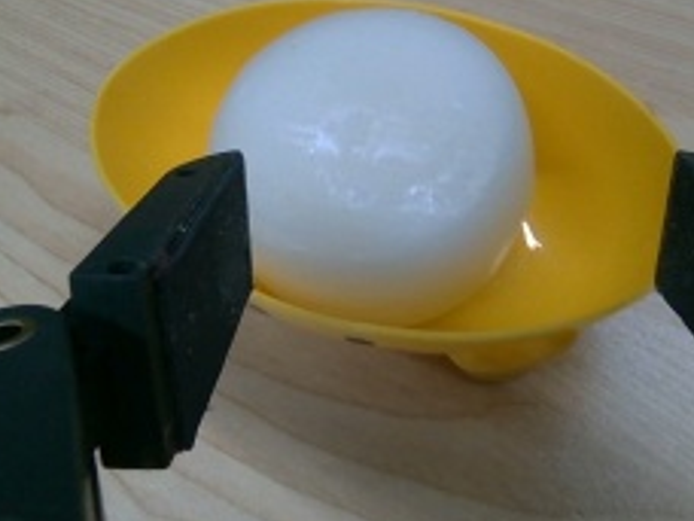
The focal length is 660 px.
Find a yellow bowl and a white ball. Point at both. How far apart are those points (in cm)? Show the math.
Yellow bowl: at (579, 266), depth ≈ 14.1 cm
White ball: at (372, 120), depth ≈ 12.8 cm
Difference across the image ≈ 5.3 cm
Depth difference = 14.1 - 12.8 = 1.3 cm
Total distance = sqrt(difference across the image^2 + depth difference^2) = sqrt(5.3^2 + 1.3^2) = 5.5 cm
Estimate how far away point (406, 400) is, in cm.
16.2
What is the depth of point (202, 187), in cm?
8.6
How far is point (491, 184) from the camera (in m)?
0.123
